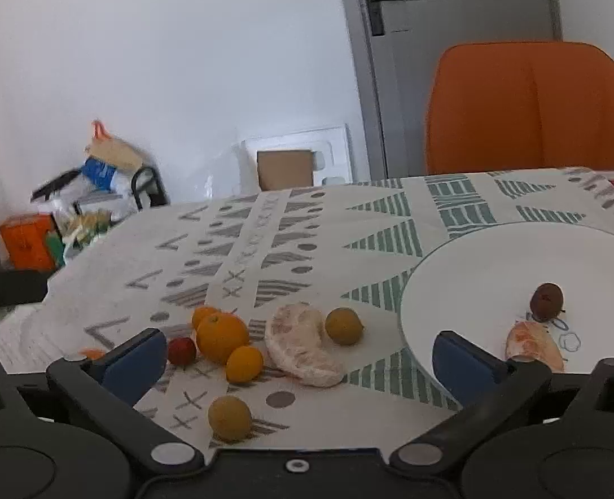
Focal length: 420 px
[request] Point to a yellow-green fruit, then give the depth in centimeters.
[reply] (344, 325), 29cm
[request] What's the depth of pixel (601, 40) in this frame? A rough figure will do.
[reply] 103cm
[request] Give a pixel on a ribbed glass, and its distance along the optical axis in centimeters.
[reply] There isn't a ribbed glass in this view.
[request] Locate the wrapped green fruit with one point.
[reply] I can't find the wrapped green fruit in this picture.
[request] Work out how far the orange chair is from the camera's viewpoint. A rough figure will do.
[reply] 69cm
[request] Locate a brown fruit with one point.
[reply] (547, 300)
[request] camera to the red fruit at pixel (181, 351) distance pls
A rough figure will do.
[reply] 30cm
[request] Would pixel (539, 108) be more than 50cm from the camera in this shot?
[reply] yes
